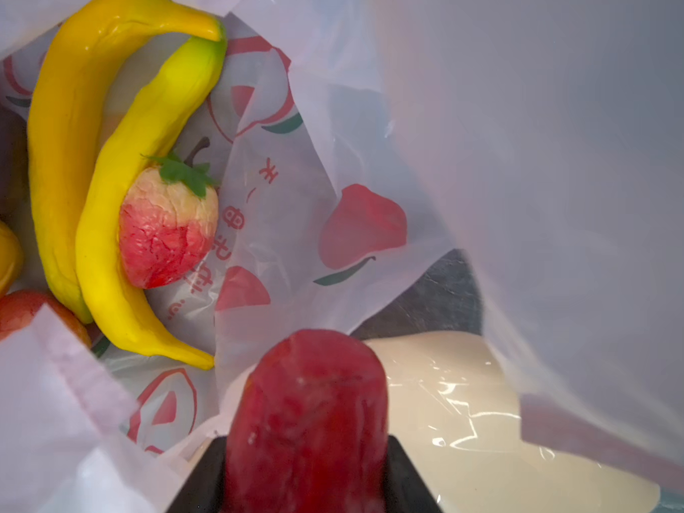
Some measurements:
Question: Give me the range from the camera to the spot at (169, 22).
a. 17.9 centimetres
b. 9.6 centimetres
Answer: a

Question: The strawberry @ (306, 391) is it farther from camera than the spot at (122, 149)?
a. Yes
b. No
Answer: b

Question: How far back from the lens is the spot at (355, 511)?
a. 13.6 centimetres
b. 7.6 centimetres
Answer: b

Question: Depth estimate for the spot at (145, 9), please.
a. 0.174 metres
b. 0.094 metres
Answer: a

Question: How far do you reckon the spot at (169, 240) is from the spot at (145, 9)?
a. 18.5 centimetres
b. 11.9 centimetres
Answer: b

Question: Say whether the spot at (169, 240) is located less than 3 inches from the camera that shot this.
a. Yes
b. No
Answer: b

